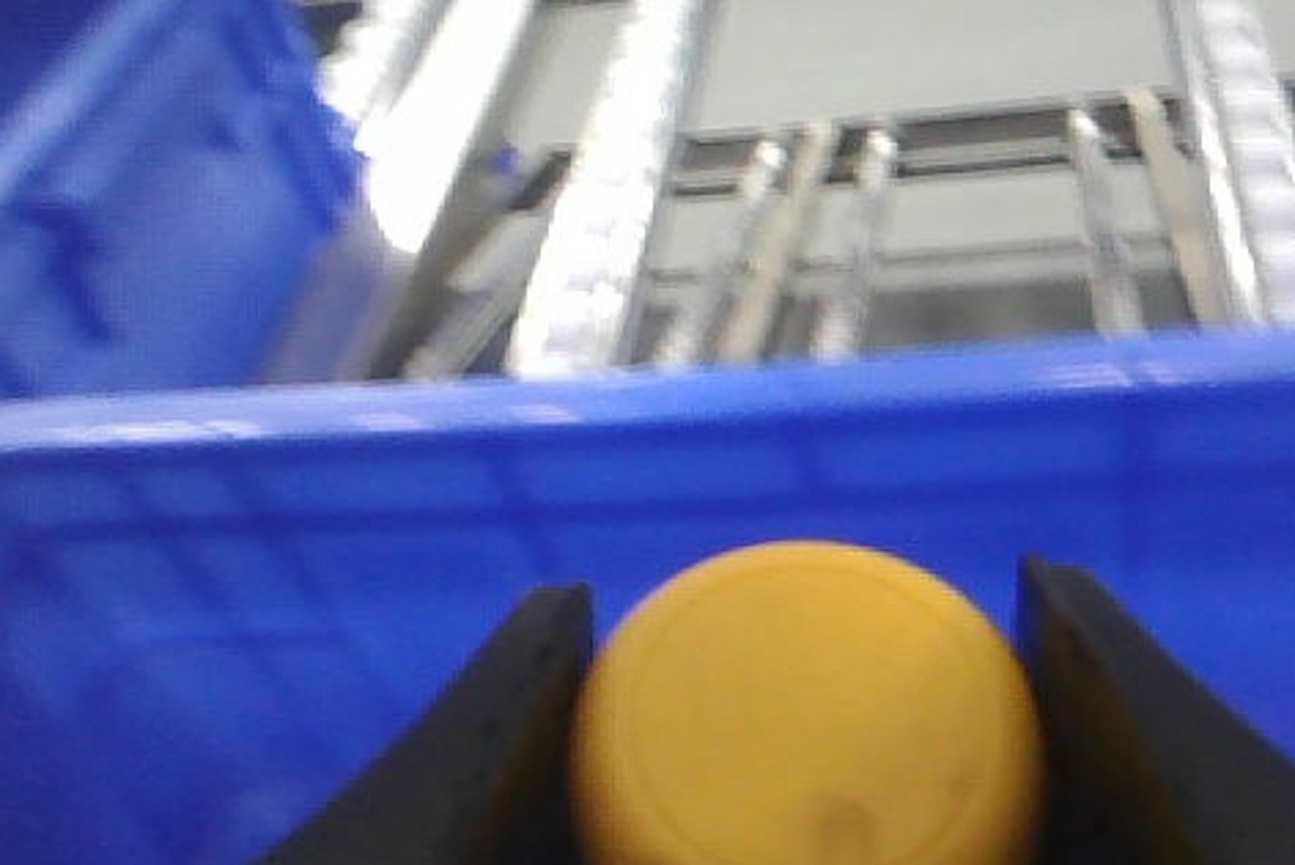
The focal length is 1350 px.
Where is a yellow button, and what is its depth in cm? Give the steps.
Location: (808, 759)
Edge pixels: (574, 767), (1041, 767)
Size in pixels = 1041 - 574 = 467 px
Physical size ≈ 3.4 cm
Distance = focal length · physical size / size in pixels = 1350 · 3.4 / 467 = 9.8 cm
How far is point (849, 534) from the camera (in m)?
0.313
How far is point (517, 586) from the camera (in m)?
0.337
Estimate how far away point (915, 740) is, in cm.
9.8
